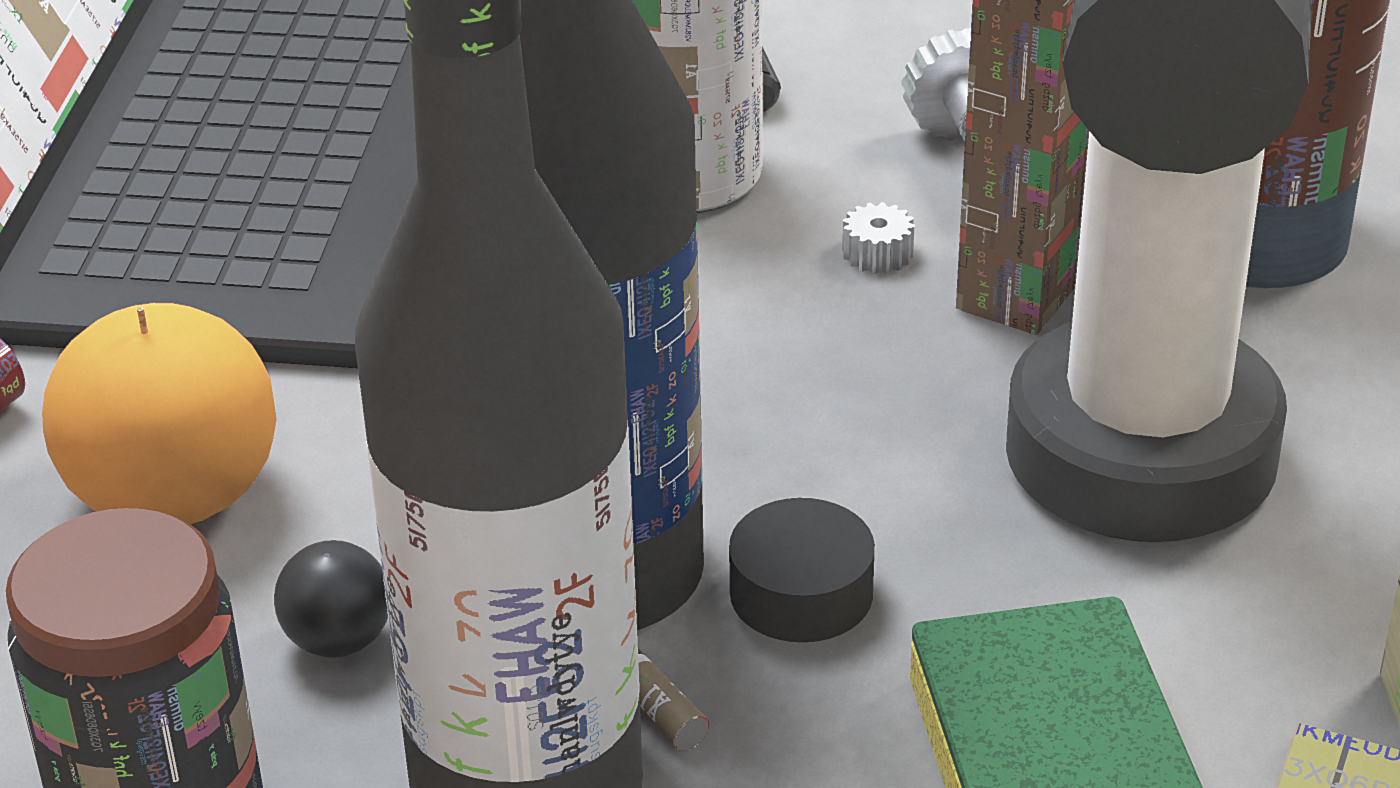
> Give the 3D distance separating the ball at x=331, y=598 and the gear at x=878, y=238. Tell me briefly.
Straight line: 301 millimetres.
> Let me know the depth of the spot at pixel x=421, y=151. Answer in a sentence.
The spot at pixel x=421, y=151 sits about 709 millimetres away.
> Give the depth of the ball at x=331, y=598 relative to the camera. Answer in a sentence.
I'd say 892 millimetres.
> Camera distance of the jar at x=129, y=657? Answer in a sentence.
The depth is 778 millimetres.
